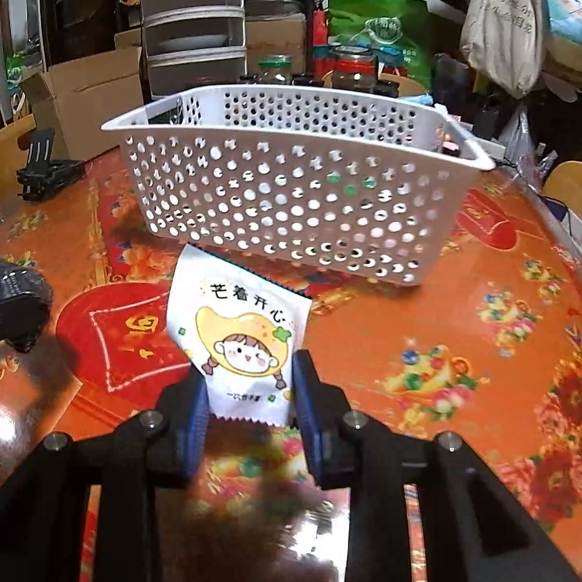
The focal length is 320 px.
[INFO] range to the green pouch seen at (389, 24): 751 mm
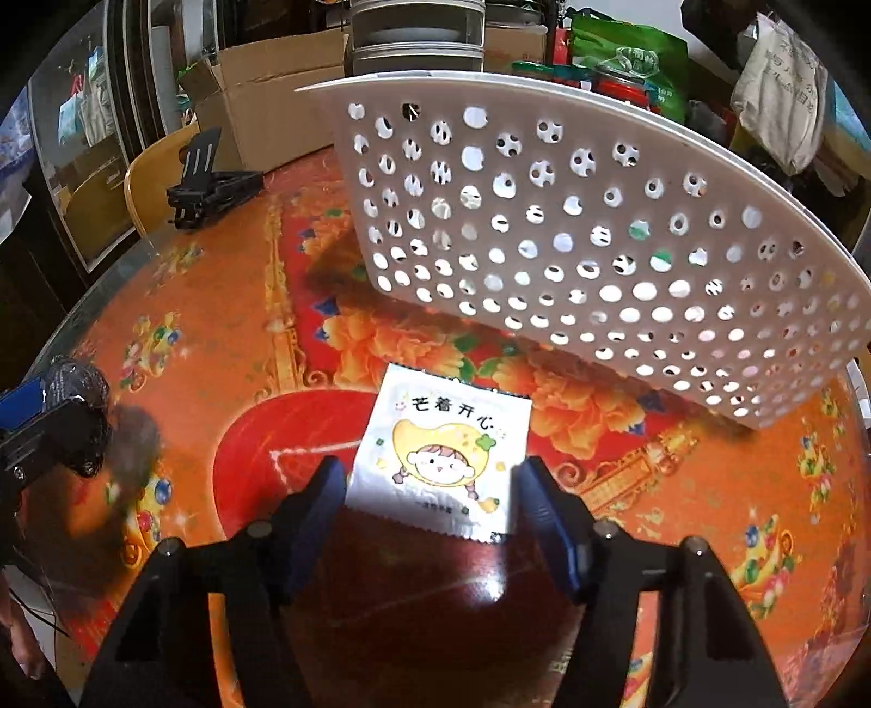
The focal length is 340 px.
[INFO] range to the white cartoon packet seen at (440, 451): 133 mm
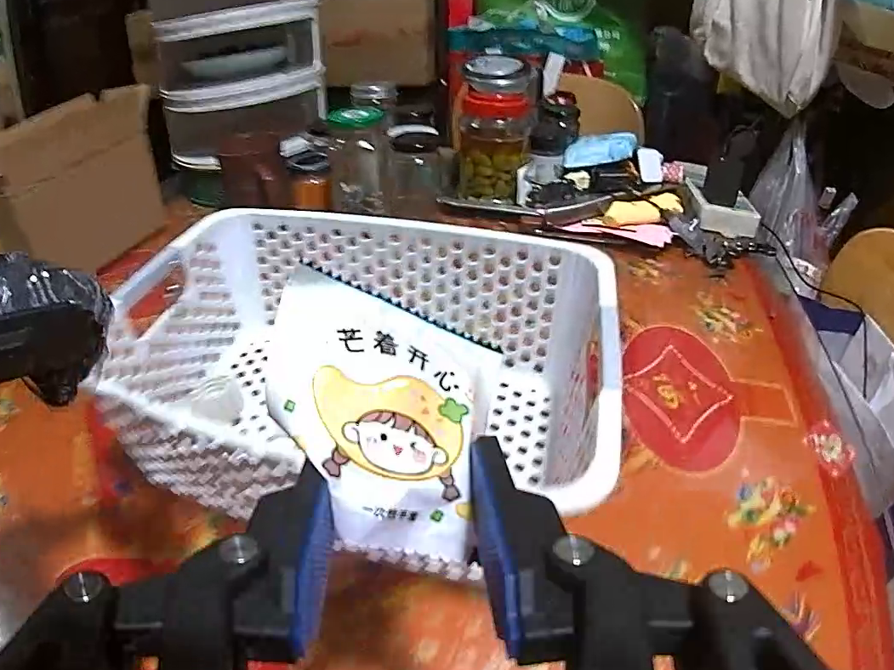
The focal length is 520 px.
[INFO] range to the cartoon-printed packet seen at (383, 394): 126 mm
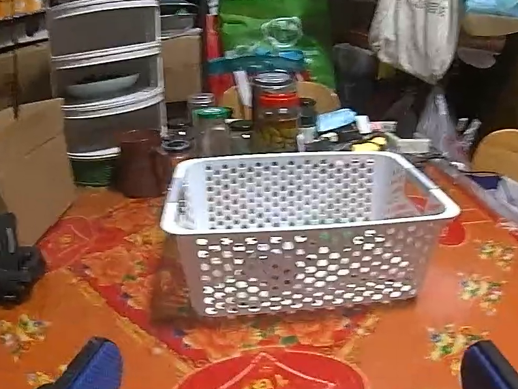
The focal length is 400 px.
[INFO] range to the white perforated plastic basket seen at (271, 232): 367 mm
